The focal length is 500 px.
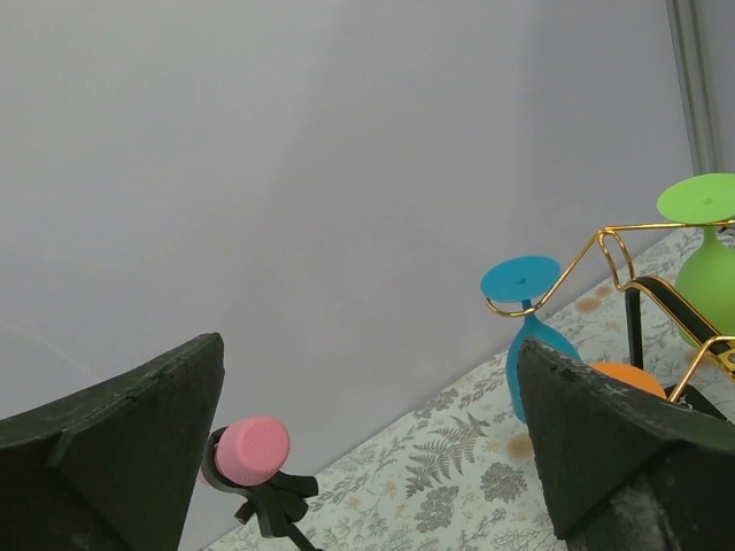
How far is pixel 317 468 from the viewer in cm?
78.1

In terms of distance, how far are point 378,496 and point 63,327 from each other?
46.5 cm

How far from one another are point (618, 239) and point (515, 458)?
333mm

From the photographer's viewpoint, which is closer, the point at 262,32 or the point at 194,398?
the point at 194,398

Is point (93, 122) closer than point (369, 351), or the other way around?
point (93, 122)

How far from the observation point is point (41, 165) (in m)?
0.532

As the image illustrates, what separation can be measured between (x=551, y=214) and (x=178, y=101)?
0.563 meters

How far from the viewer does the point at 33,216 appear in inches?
21.42

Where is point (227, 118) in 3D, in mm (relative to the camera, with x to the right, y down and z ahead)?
(-163, -183, 580)

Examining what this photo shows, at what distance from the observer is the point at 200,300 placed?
634mm

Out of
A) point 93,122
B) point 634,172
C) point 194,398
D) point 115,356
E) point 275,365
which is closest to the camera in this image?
point 194,398

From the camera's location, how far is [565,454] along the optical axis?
4.26 inches

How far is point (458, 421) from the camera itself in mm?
740

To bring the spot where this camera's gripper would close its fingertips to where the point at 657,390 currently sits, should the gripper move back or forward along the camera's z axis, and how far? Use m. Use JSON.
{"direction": "forward", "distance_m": 0.188}

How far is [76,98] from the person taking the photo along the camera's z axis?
0.524 metres

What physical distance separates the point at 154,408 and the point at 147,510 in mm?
20

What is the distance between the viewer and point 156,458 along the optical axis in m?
0.104

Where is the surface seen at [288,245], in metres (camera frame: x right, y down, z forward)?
(-0.103, -0.040, 0.652)

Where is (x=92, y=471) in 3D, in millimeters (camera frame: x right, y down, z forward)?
(-45, 32, 81)

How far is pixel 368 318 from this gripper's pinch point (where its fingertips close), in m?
0.580

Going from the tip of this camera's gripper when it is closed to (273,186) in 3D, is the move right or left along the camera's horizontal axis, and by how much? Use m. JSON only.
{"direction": "left", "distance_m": 0.116}

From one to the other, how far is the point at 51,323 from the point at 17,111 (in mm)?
237

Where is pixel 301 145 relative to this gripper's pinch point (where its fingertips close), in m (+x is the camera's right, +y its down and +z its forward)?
(-0.082, -0.183, 0.470)

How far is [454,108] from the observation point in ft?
2.205

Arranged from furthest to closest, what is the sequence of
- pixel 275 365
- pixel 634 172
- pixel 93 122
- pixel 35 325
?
pixel 634 172 > pixel 275 365 > pixel 35 325 > pixel 93 122

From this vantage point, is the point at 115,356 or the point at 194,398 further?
the point at 115,356

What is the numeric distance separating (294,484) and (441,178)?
0.461 meters
